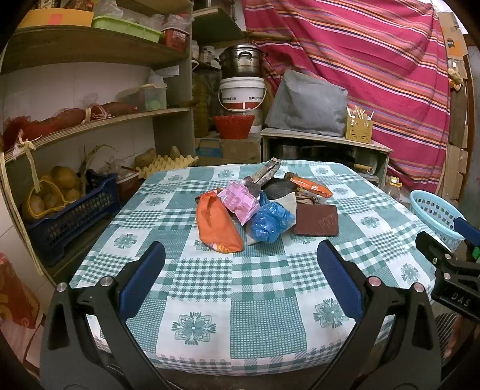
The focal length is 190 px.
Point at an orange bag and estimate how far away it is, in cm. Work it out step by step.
Location: (217, 223)
Endpoints: (198, 233), (231, 217)
Size in pixels = √((231 - 198)² + (233 - 217)²) = 37 px
Actual size ≈ 6.5 cm
Depth = focal length · actual size / size in pixels = 190 · 6.5 / 37 = 33.4 cm
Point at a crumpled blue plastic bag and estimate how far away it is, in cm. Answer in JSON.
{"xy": [270, 220], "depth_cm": 25.9}
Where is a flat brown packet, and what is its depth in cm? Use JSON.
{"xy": [317, 220], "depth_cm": 30.0}
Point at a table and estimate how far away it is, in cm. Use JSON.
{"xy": [264, 312], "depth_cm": 17.7}
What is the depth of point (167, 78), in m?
0.79
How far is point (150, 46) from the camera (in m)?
0.48
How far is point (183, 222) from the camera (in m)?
0.34
